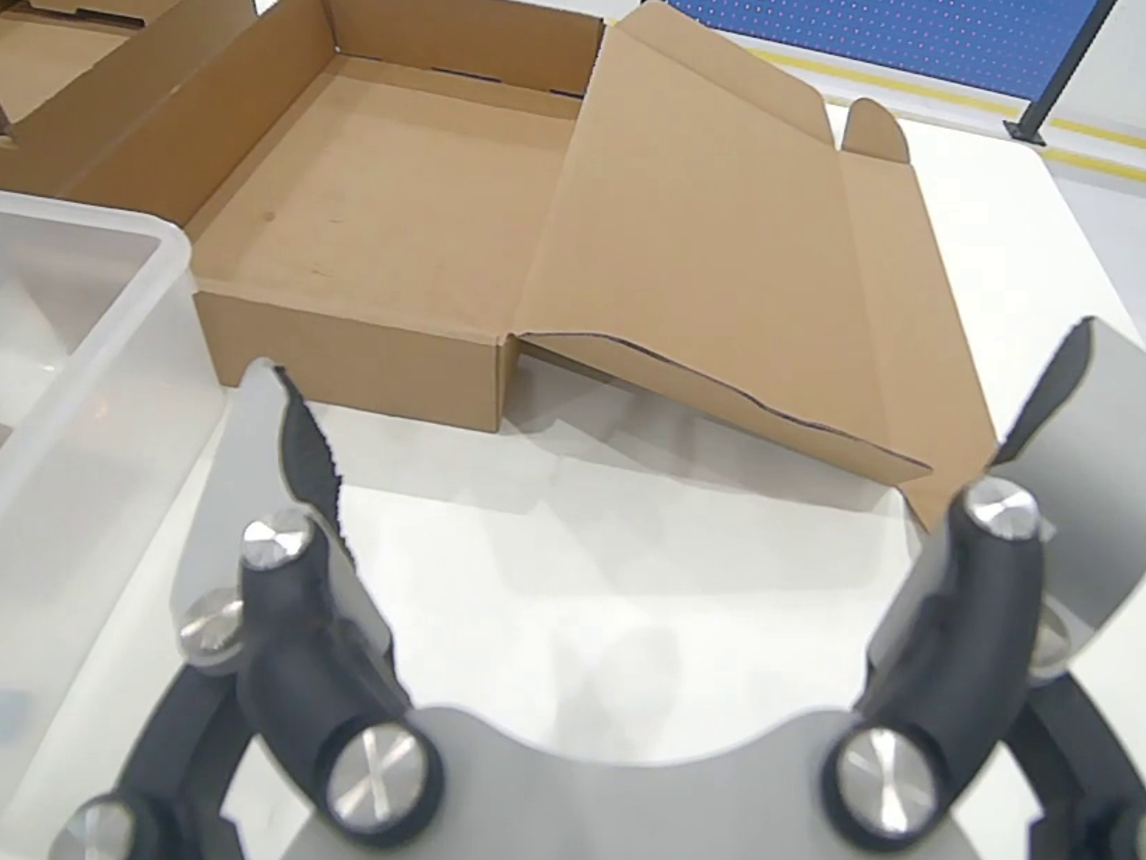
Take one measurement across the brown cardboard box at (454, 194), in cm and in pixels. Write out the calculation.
Actual size ≈ 48.0 cm
Edge pixels: (131, 129), (949, 295)
Apparent size = √((949 - 131)² + (295 - 129)²) = 835 px
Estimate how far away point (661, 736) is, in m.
0.244
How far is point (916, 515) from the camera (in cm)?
32.5
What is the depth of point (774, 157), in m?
0.471
